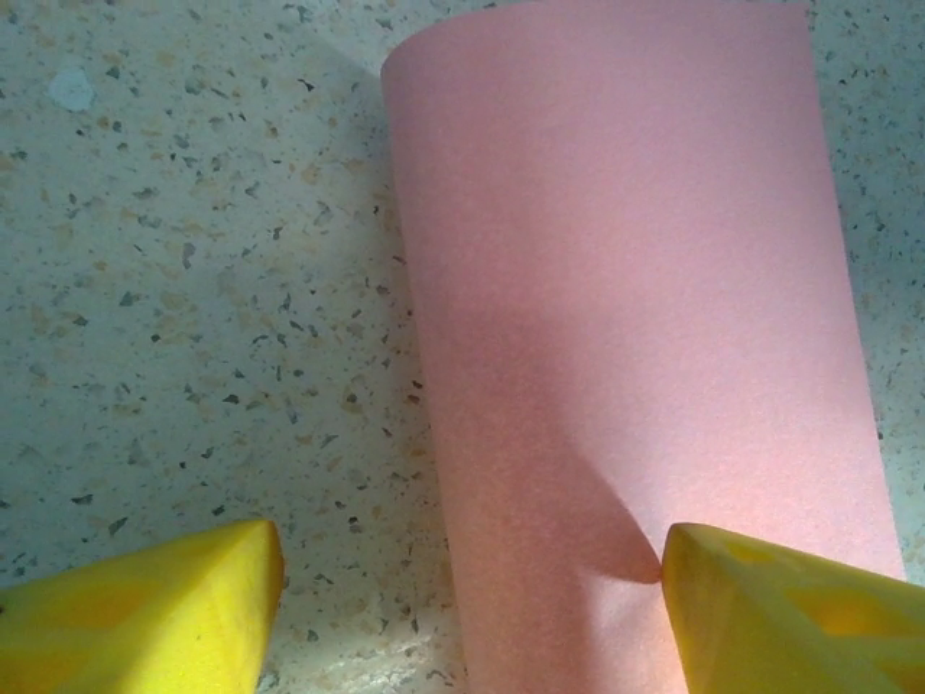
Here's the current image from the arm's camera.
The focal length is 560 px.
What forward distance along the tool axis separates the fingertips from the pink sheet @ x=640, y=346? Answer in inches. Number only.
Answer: 0.7
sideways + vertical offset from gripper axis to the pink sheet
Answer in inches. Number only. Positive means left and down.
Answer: [-1.1, -1.2]
